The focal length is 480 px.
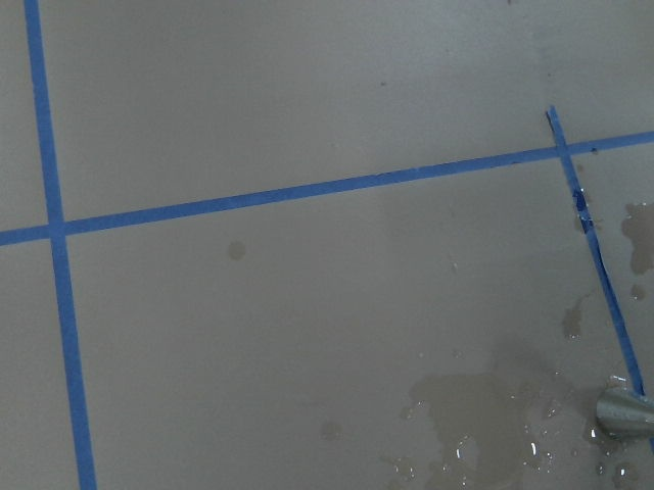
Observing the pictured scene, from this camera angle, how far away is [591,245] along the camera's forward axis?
1.282 ft

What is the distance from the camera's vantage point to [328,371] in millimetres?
339

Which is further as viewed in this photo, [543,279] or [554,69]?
[554,69]

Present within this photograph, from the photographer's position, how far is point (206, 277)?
339mm

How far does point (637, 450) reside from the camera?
0.361 metres

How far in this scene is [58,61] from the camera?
1.161 feet

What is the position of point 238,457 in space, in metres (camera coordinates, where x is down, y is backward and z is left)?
(0.141, -0.319, 0.060)

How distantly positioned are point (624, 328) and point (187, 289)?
0.342 m

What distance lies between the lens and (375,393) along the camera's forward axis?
1.118 ft

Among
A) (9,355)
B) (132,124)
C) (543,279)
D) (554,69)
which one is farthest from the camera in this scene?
(554,69)

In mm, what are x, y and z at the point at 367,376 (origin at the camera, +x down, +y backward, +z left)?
(93, -342, -29)

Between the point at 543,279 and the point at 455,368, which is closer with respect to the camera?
the point at 455,368

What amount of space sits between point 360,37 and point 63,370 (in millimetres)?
337

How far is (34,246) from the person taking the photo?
0.326 m

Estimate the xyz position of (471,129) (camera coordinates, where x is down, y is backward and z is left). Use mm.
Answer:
(-99, -396, -120)

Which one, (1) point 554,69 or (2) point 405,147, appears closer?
(2) point 405,147

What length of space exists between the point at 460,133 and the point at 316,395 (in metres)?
0.239

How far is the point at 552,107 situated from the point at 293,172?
235 mm

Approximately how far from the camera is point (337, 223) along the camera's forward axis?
362 millimetres

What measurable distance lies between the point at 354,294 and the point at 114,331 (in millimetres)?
168

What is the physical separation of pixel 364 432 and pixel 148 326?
16.7cm

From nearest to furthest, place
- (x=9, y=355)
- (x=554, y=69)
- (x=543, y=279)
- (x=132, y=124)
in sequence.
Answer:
(x=9, y=355) → (x=132, y=124) → (x=543, y=279) → (x=554, y=69)

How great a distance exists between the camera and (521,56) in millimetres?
418
